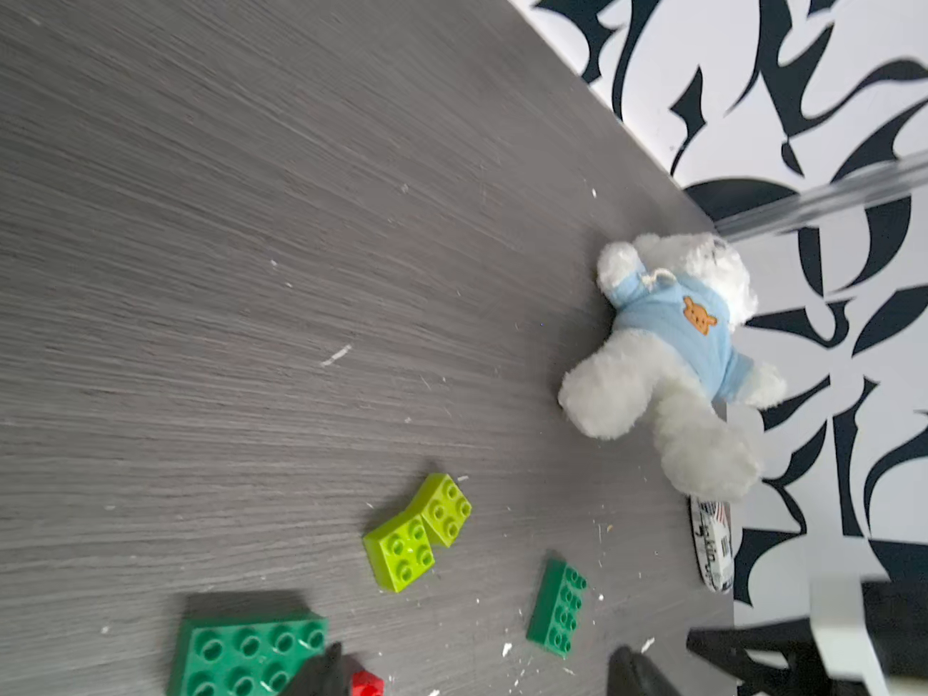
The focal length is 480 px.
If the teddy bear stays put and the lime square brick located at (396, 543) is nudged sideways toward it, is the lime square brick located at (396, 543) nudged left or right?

right

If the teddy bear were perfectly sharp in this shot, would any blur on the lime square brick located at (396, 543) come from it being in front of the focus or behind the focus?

in front of the focus

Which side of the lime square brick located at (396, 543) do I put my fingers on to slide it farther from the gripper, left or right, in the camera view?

right

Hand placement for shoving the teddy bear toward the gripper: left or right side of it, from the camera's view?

right

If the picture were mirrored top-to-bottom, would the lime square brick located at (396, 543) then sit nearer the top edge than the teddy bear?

yes

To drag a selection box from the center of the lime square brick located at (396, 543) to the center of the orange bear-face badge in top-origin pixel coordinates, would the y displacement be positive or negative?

negative

